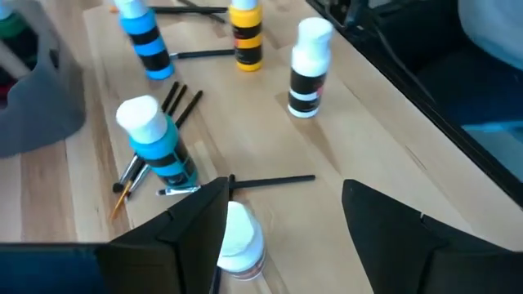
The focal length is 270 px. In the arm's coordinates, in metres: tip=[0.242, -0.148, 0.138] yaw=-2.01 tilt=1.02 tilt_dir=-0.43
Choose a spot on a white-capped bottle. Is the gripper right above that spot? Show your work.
White-capped bottle: pixel (239, 246)
Spot straight below the gripper: (278, 271)
Gap right in the image ≈ -0.022 m
Gap up in the image ≈ -0.012 m (measured parallel to the ground, though from here the point appears above the landing spot)
Image right, in the arm's axes = (cos(yaw), sin(yaw)) = (cos(-2.01), sin(-2.01)) = (-0.425, -0.905)
Image up, in the arm's axes = (-sin(yaw), cos(yaw)) = (0.905, -0.425)
Move = gap right × image right + gap up × image up = -0.022 × (-0.425, -0.905) + (-0.012) × (0.905, -0.425) = (-0.002, 0.025) m
Target = tip + move = (0.242, -0.148) + (-0.002, 0.025) = (0.240, -0.123) m
Distance to move = √((-0.002)² + 0.025²) = 0.025 m
Lined up (within 0.02 m)? 0.025 ≥ 0.02, so no
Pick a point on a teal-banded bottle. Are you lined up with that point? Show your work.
Teal-banded bottle: pixel (156, 139)
Spot straight below the gripper: (278, 271)
Gap right in the image ≈ -0.084 m
Gap up in the image ≈ 0.064 m
Image right, in the arm's axes = (cos(yaw), sin(yaw)) = (cos(-2.01), sin(-2.01)) = (-0.425, -0.905)
Image up, in the arm's axes = (-sin(yaw), cos(yaw)) = (0.905, -0.425)
Move = gap right × image right + gap up × image up = -0.084 × (-0.425, -0.905) + 0.064 × (0.905, -0.425) = (0.094, 0.049) m
Target = tip + move = (0.242, -0.148) + (0.094, 0.049) = (0.336, -0.099) m
Distance to move = √(0.094² + 0.049²) = 0.106 m
Lined up (within 0.02 m)? 0.106 ≥ 0.02, so no
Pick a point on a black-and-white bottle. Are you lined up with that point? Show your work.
Black-and-white bottle: pixel (308, 69)
Spot straight below the gripper: (278, 271)
Gap right in the image ≈ 0.028 m
Gap up in the image ≈ 0.141 m
Image right, in the arm's axes = (cos(yaw), sin(yaw)) = (cos(-2.01), sin(-2.01)) = (-0.425, -0.905)
Image up, in the arm's axes = (-sin(yaw), cos(yaw)) = (0.905, -0.425)
Move = gap right × image right + gap up × image up = 0.028 × (-0.425, -0.905) + 0.141 × (0.905, -0.425) = (0.116, -0.085) m
Target = tip + move = (0.242, -0.148) + (0.116, -0.085) = (0.358, -0.233) m
Distance to move = √(0.116² + (-0.085)²) = 0.144 m
Lined up (within 0.02 m)? 0.144 ≥ 0.02, so no
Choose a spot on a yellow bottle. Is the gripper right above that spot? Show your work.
Yellow bottle: pixel (246, 35)
Spot straight below the gripper: (278, 271)
Gap right in the image ≈ -0.030 m
Gap up in the image ≈ 0.214 m
Image right, in the arm's axes = (cos(yaw), sin(yaw)) = (cos(-2.01), sin(-2.01)) = (-0.425, -0.905)
Image up, in the arm's axes = (-sin(yaw), cos(yaw)) = (0.905, -0.425)
Move = gap right × image right + gap up × image up = -0.030 × (-0.425, -0.905) + 0.214 × (0.905, -0.425) = (0.206, -0.064) m
Target = tip + move = (0.242, -0.148) + (0.206, -0.064) = (0.448, -0.212) m
Distance to move = √(0.206² + (-0.064)²) = 0.216 m
Lined up (within 0.02 m)? 0.216 ≥ 0.02, so no
